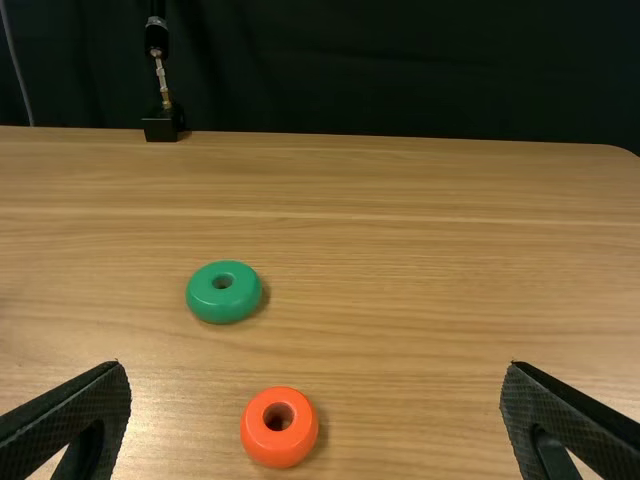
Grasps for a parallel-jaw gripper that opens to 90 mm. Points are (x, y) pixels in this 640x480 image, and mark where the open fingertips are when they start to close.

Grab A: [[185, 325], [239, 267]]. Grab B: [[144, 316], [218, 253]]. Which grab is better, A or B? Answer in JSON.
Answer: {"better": "A", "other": "misses"}

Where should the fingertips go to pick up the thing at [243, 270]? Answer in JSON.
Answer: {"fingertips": [[173, 307], [274, 289]]}

